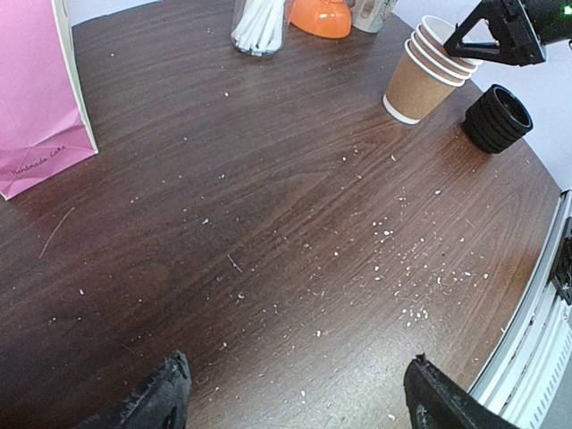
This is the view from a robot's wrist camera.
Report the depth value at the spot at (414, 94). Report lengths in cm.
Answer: 32.8 cm
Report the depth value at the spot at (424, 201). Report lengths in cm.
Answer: 32.0 cm
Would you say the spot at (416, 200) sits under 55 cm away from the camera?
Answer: yes
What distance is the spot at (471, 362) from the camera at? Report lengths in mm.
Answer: 251 mm
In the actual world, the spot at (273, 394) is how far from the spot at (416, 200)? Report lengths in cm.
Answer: 24.6 cm
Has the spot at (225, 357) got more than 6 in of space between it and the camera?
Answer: yes
